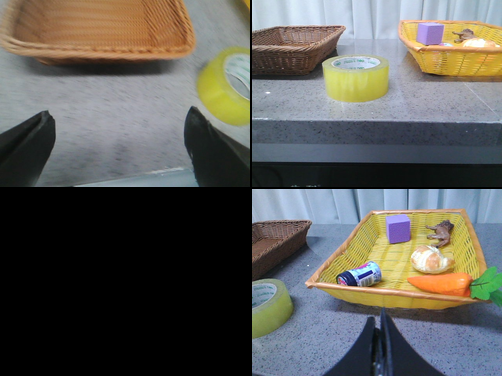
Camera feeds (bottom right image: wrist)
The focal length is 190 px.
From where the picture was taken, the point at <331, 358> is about 281 millimeters away.
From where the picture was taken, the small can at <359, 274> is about 363 millimeters away.
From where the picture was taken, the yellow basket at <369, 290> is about 298 millimeters away.
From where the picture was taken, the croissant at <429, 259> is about 400 millimeters away.
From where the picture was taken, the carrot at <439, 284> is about 317 millimeters away.
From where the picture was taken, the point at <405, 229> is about 536 millimeters away.
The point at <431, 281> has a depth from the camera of 339 millimeters.
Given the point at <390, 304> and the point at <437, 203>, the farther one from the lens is the point at <437, 203>.
